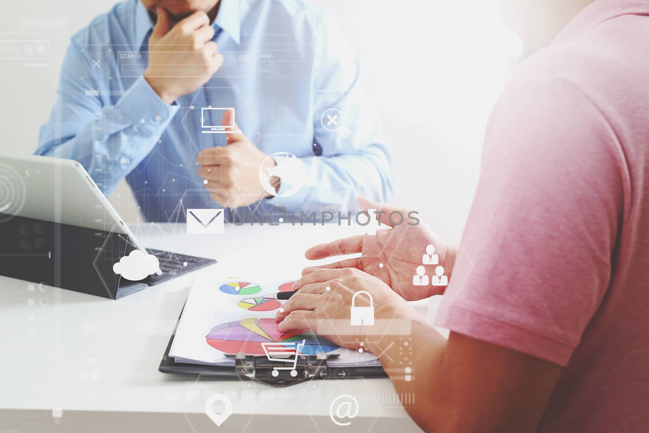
**Question:** Range to the stack of paper? Round it. Don't use digits.
**Answer:** sixty centimetres

**Question:** Which one is more distant from the lens: the tablet keyboard or pixel (482, 372)?
**Answer:** the tablet keyboard

**Question:** What's the distance between the tablet keyboard at (175, 266) and pixel (358, 244)? Round it. Don't use digits.
**Answer:** twenty-six centimetres

**Question:** depth check: the clipboard clip beyond pixel (197, 240)? Return a boolean.
**Answer:** false

**Question:** What's the distance to the black clipboard from the camera position? Round it. Don't use digits.
**Answer:** fifty-three centimetres

**Question:** Is the camera closer to pixel (358, 244) than to pixel (497, 317)? Return a boolean.
**Answer:** false

**Question:** Please give distance of the black clipboard at (263, 368) from the stack of paper at (245, 324). Round it. Don't use digits.
**Answer:** eight centimetres

